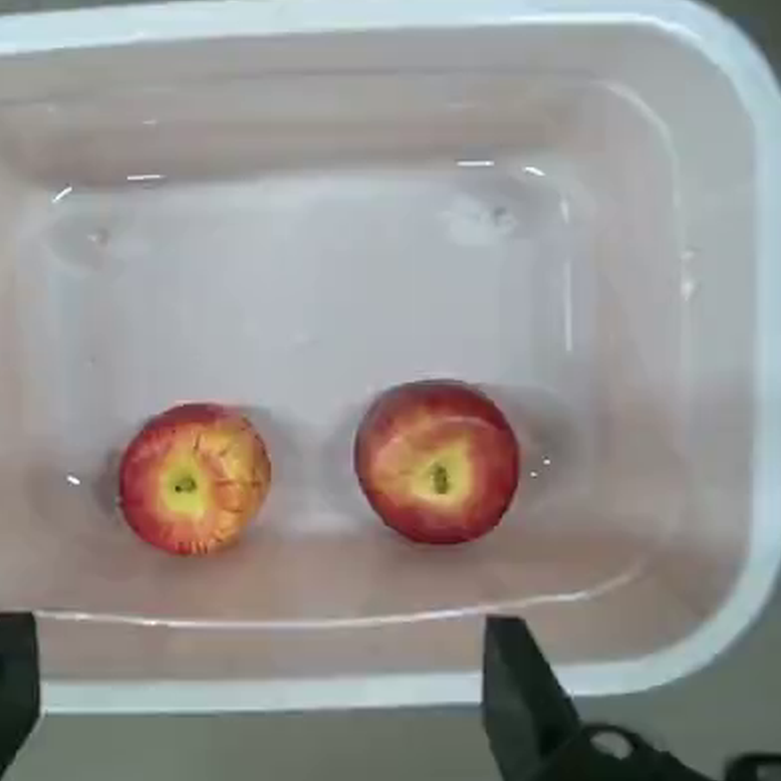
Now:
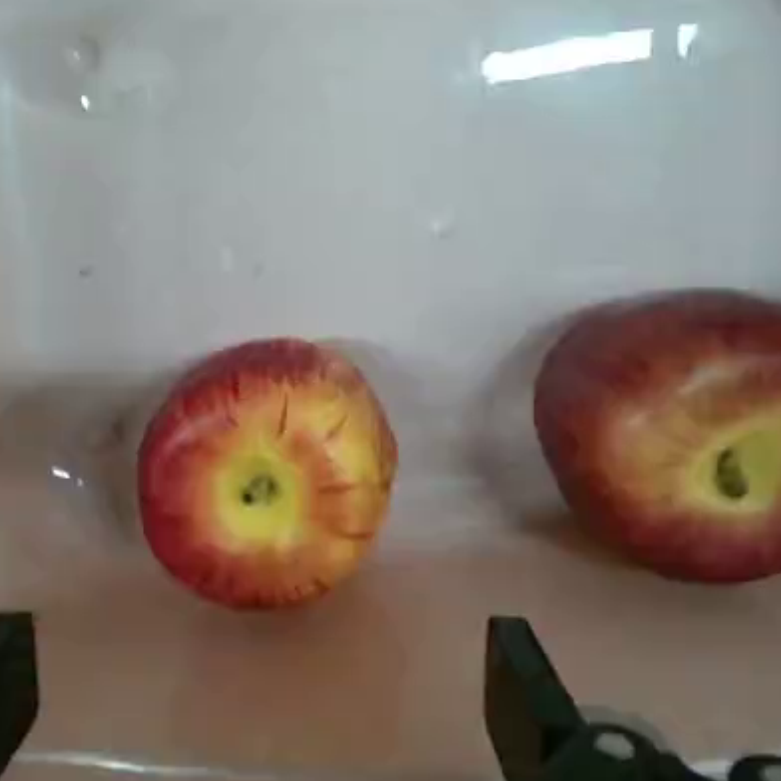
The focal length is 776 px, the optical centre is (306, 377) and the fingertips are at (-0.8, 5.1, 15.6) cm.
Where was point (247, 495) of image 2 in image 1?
[177, 487]
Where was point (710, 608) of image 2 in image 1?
[442, 561]
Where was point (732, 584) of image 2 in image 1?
[449, 545]
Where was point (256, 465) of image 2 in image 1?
[182, 470]
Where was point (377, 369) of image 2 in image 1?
[264, 423]
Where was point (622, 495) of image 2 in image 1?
[381, 491]
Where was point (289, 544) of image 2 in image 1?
[200, 515]
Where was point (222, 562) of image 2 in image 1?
[163, 525]
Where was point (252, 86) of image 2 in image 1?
[196, 258]
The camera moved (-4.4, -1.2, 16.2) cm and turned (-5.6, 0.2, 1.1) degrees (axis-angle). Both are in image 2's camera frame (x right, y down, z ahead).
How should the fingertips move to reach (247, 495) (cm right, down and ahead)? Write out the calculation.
In image 1: (177, 487)
Lens distortion: small
Corrected for the turn = (177, 487) rotated by (5.6, -0.2, -1.1) degrees = (177, 413)
Shift in y = 413 - 495 = -82 px
Pixels from centre = 413 - 377 = 36 px
Depth = (focal length * move down - pixels from centre * move ahead) / shift = (776 * (-1.2) - 36 * 16.2) / (-82) = (-931.2 - 583.2) / (-82) = -1514.4 / (-82) = 18.5 cm
Right of the camera = (x - centre x) * depth / focal length = (247 - 306) * 18.5 / 776 = -1.4 cm
Down from the camera = (y - centre y) * depth / focal length = (495 - 377) * 18.5 / 776 = 2.8 cm
Offset = (right, down, depth) - fingertips = (-1.4, 2.8, 18.5) - (-0.8, 5.1, 15.6) = (-0.6, -2.3, 2.9) cm
Would closing now pinch that exact spot? no
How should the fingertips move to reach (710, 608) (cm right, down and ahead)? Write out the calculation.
In image 1: (442, 561)
Lens distortion: small
Corrected for the turn = (442, 561) rotated by (5.6, -0.2, -1.1) degrees = (440, 480)
Shift in x = 440 - 710 = -270 px
Pixels from centre = 440 - 306 = 134 px
Depth = (focal length * move right - pixels from centre * move ahead) / shift = (776 * (-4.4) - 134 * 16.2) / (-270) = (-3414.4 - 2170.8) / (-270) = -5585.2 / (-270) = 20.7 cm
Right of the camera = (x - centre x) * depth / focal length = (710 - 306) * 20.7 / 776 = 10.8 cm
Down from the camera = (y - centre y) * depth / focal length = (608 - 377) * 20.7 / 776 = 6.2 cm
Offset = (right, down, depth) - fingertips = (10.8, 6.2, 20.7) - (-0.8, 5.1, 15.6) = (11.6, 1.1, 5.1) cm
Would closing now pinch that exact spot? no
